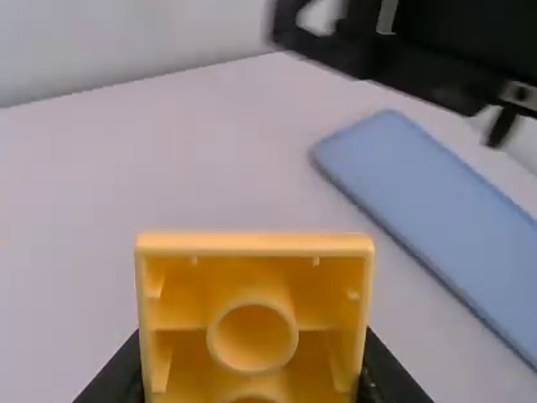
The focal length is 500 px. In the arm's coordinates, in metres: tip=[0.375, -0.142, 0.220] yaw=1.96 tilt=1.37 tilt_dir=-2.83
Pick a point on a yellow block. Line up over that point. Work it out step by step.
Yellow block: pixel (253, 371)
Spot straight below the gripper: (250, 350)
Gap right in the image ≈ -0.005 m
Gap up in the image ≈ -0.012 m
Image right, in the arm's axes = (cos(yaw), sin(yaw)) = (cos(1.96), sin(1.96)) = (-0.379, 0.925)
Image up, in the arm's axes = (-sin(yaw), cos(yaw)) = (-0.925, -0.379)
Move = gap right * image right + gap up * image up = -0.005 * (-0.379, 0.925) + (-0.012) * (-0.925, -0.379) = (0.013, 0.000) m
Target = tip + move = (0.375, -0.142) + (0.013, 0.000) = (0.388, -0.142) m
Distance to move = sqrt(0.013^2 + 0.000^2) = 0.013 m
Already lined up (within 0.02 m)? 0.013 < 0.02, so yes
